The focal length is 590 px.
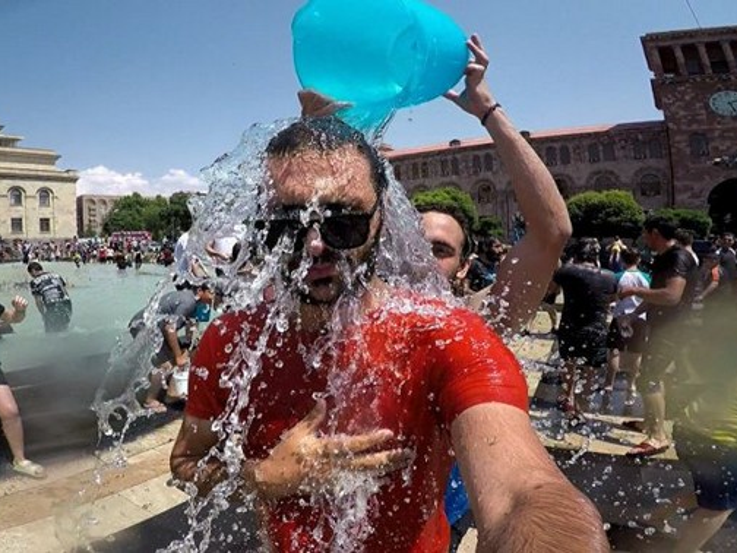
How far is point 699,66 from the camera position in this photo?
54.8 meters

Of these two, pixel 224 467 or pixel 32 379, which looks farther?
pixel 32 379

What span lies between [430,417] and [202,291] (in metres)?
6.81

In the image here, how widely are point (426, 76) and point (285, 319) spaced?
111 cm

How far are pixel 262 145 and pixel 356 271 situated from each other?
2.58 ft

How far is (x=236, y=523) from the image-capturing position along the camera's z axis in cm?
417

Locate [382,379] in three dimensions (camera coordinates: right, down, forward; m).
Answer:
(0.03, 0.26, 1.52)

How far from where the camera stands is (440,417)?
1499mm

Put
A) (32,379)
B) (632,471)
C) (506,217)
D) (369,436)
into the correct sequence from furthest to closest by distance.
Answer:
(506,217), (32,379), (632,471), (369,436)

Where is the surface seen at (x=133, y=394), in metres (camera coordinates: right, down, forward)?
(-2.64, 1.32, 6.53)

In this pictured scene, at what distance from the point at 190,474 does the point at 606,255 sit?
18.9 m

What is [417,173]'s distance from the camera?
65.9 metres

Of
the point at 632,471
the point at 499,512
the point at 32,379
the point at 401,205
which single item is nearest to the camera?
the point at 499,512

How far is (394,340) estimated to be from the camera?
61.7 inches

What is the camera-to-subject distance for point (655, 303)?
6.32 metres

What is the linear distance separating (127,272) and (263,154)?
111 feet

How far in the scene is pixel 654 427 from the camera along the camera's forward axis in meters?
5.84

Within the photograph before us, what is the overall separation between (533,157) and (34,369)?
7.39 metres

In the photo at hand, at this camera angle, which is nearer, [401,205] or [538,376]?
[401,205]

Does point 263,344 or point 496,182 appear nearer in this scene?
point 263,344

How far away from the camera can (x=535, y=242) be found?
8.05 feet

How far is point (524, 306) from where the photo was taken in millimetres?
2528

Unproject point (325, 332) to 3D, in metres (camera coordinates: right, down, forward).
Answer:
(-0.12, 0.15, 1.58)
